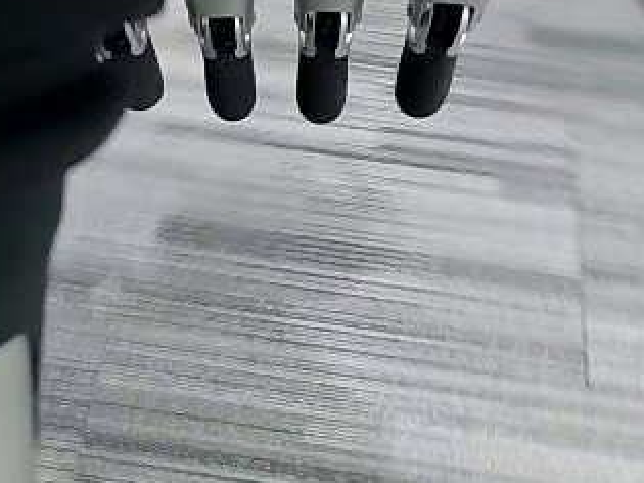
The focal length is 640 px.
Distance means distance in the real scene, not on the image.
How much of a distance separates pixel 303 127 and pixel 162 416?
1.064 feet

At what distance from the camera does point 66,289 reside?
1.940ft

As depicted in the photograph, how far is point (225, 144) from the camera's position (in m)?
0.665

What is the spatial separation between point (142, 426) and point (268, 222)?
0.742 ft

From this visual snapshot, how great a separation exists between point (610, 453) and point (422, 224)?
264 mm

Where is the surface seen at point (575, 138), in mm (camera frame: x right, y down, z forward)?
(269, -111, 713)

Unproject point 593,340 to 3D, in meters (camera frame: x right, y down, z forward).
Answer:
(0.255, 0.093, 0.633)

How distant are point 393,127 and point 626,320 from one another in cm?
29.5

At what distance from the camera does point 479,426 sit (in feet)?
1.936

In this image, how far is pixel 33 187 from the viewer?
0.195 ft

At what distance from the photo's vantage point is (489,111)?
714 millimetres

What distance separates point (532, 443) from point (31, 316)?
1.934 ft

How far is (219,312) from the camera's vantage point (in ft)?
1.969

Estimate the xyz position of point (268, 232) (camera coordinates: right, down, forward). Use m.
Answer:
(-0.053, -0.010, 0.635)

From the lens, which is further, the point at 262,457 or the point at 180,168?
the point at 180,168

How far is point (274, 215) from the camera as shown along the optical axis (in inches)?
25.28

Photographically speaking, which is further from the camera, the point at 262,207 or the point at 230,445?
the point at 262,207

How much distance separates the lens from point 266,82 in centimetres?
69.8

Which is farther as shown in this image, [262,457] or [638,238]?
[638,238]

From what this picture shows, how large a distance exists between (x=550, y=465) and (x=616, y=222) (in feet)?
0.842

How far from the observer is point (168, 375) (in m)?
0.574
